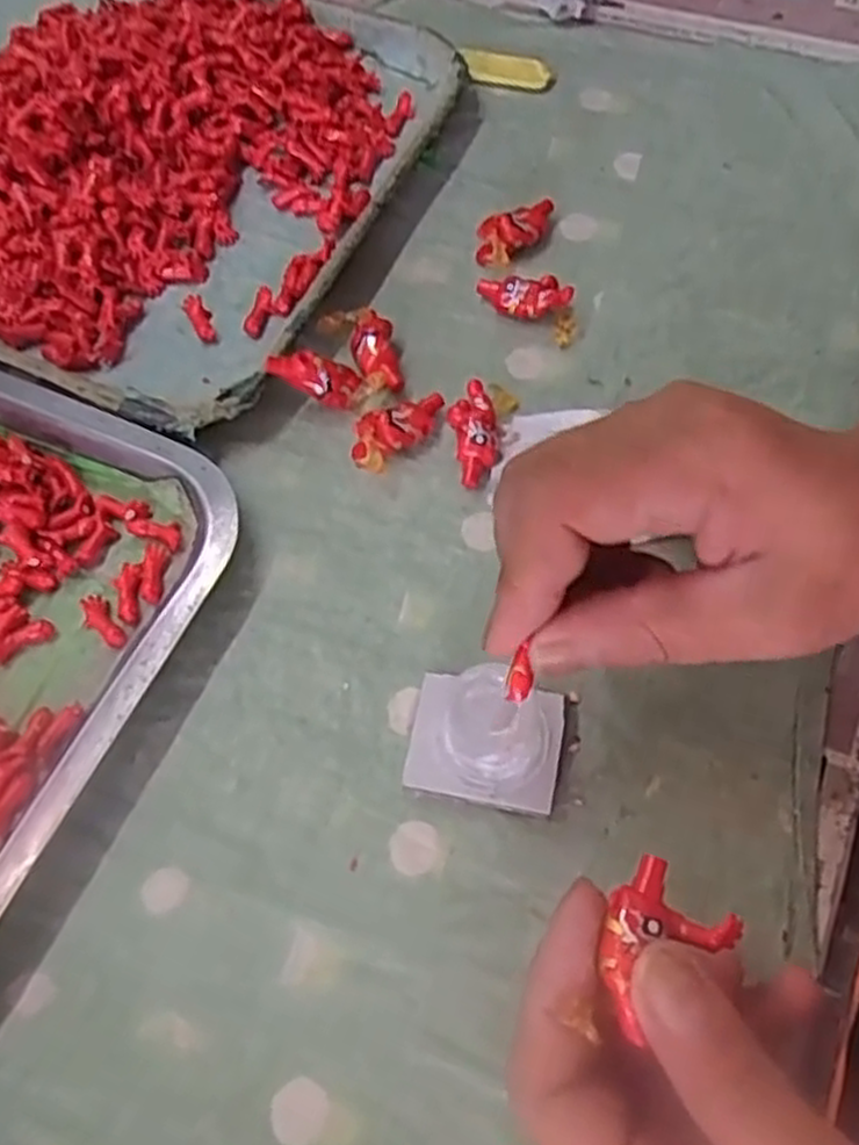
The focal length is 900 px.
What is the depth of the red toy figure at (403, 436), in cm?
36.5
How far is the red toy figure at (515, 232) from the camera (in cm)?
40.8
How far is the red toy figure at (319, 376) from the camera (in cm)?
36.5
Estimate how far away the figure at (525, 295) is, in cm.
39.2
